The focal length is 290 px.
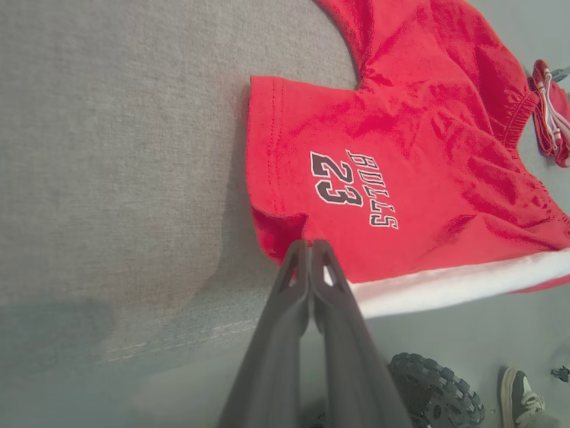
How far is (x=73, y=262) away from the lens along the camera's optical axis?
0.429 ft

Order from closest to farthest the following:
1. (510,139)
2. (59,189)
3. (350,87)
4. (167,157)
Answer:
(59,189)
(167,157)
(350,87)
(510,139)

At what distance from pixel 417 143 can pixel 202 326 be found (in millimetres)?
204

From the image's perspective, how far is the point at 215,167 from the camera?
0.162m

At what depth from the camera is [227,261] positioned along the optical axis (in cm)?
16.7

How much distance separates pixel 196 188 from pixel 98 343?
0.082m

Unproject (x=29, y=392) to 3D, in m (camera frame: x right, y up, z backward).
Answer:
(-0.103, -0.072, -0.123)

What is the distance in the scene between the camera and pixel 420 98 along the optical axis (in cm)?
23.2

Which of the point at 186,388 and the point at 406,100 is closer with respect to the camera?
the point at 186,388

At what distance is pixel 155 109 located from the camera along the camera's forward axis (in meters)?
0.148

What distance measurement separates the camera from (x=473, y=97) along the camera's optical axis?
0.258 metres

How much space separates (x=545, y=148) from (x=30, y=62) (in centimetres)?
57.9

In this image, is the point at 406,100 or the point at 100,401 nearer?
the point at 100,401

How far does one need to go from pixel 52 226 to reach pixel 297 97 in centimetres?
13.3

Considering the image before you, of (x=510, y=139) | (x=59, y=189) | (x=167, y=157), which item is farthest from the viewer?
(x=510, y=139)

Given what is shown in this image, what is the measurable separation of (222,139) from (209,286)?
8.0cm

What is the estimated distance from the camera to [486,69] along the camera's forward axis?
274 mm

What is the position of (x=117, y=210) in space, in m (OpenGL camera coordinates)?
(-0.075, 0.002, -0.139)

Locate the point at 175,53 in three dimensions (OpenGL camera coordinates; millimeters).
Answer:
(-57, 84, -155)

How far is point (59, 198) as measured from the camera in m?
0.128

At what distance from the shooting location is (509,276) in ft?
0.637

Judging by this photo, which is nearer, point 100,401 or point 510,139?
point 100,401

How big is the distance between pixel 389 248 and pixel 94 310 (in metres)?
0.152
